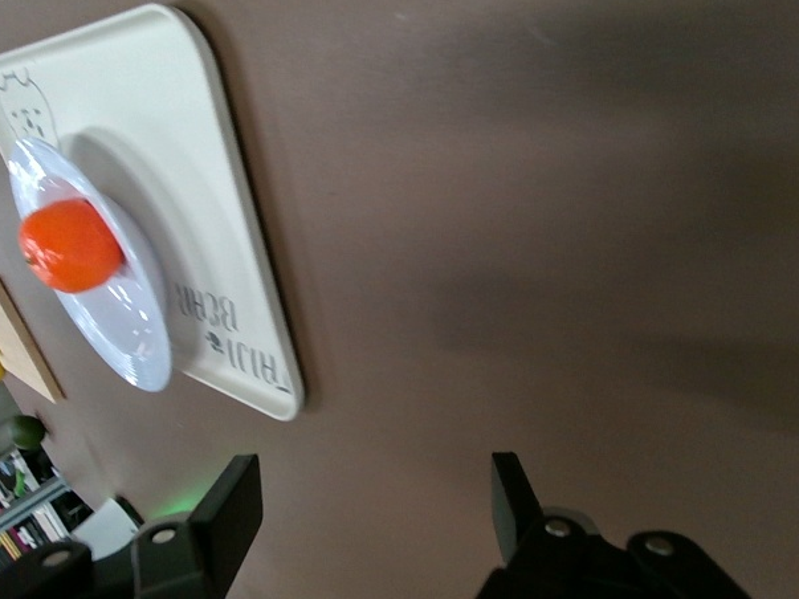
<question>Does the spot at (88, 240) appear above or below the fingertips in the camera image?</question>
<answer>above</answer>
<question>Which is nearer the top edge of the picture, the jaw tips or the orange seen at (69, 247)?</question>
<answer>the orange seen at (69, 247)</answer>
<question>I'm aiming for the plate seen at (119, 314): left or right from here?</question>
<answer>left</answer>
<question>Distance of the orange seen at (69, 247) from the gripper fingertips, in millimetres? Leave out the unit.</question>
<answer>347</answer>
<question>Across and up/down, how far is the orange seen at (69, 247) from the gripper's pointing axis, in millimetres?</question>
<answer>247 left, then 61 up</answer>
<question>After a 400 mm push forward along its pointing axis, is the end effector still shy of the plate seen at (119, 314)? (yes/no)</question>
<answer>no</answer>
